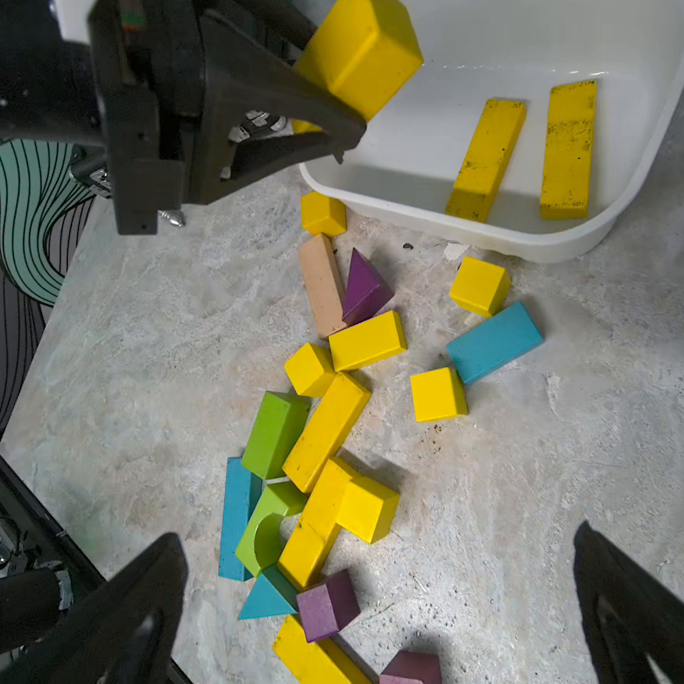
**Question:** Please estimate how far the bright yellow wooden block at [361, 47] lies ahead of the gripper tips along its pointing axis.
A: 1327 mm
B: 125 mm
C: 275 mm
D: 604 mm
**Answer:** B

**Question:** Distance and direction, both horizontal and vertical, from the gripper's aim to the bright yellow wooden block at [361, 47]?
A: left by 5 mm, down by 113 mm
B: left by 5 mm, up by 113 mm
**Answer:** B

